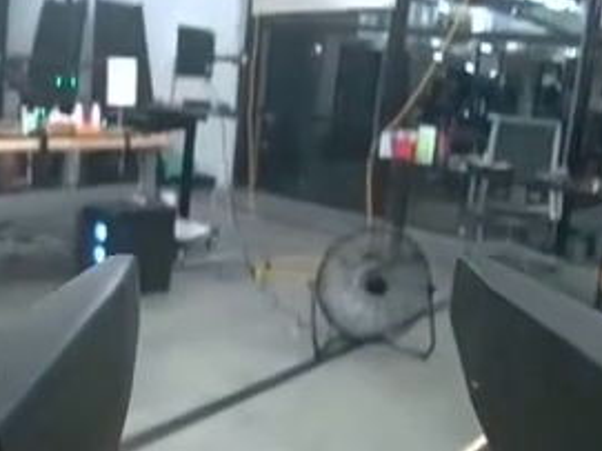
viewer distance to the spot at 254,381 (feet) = 9.9
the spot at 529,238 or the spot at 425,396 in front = spot at 425,396
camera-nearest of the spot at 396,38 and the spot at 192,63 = spot at 192,63
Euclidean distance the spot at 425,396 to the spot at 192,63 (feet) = 7.5
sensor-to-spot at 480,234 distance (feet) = 15.8
